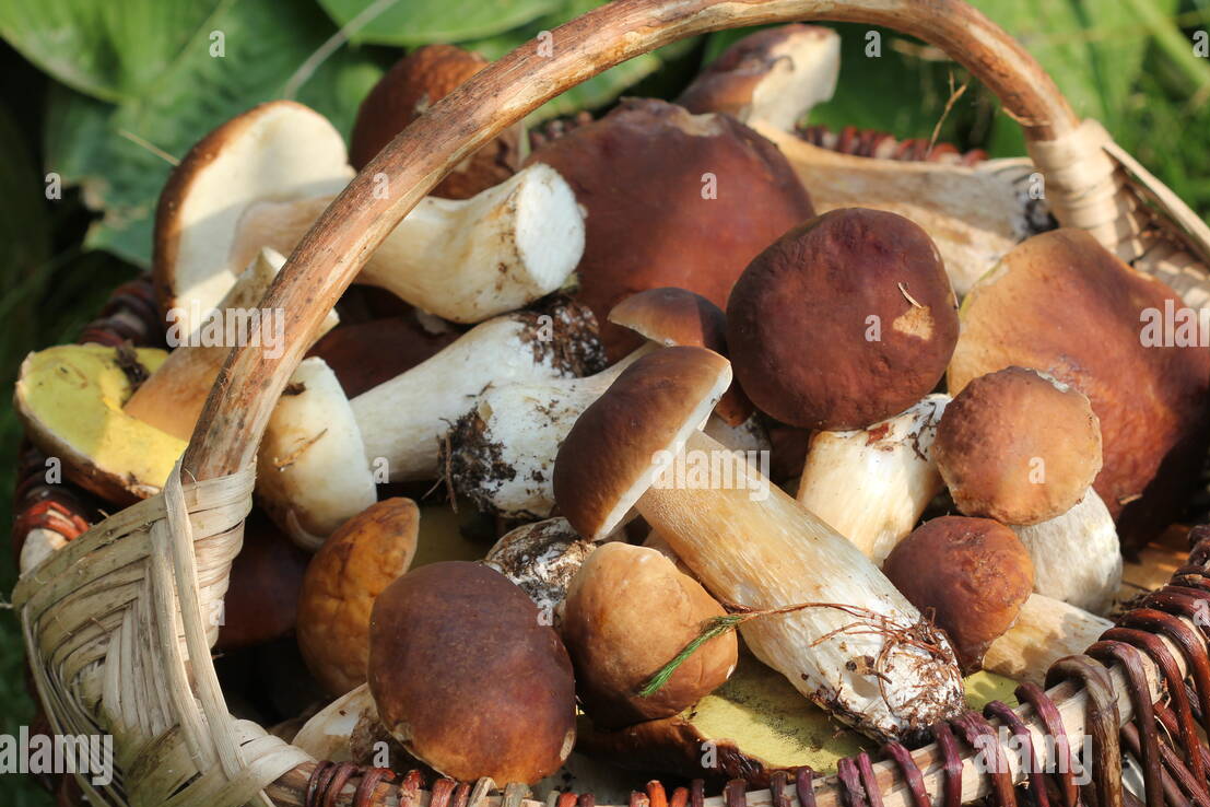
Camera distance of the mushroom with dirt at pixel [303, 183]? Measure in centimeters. 57.5
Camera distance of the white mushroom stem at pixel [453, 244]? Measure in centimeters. 52.6
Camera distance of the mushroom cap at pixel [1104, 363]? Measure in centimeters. 51.5
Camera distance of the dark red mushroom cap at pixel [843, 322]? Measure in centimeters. 46.8
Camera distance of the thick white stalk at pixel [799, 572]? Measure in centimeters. 46.2
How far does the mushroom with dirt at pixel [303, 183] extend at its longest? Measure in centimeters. 13.4
